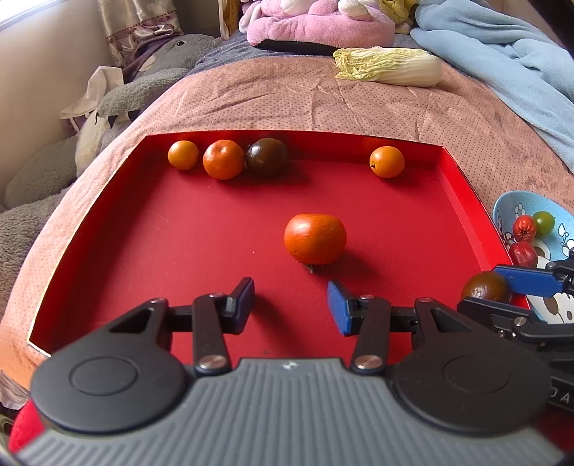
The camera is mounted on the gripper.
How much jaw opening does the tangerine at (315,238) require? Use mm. 40 mm
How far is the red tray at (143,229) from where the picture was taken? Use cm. 20.5 cm
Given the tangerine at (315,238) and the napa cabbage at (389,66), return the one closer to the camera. the tangerine
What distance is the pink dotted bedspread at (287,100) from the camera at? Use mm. 362 mm
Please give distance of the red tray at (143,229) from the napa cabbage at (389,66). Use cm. 45.8 cm
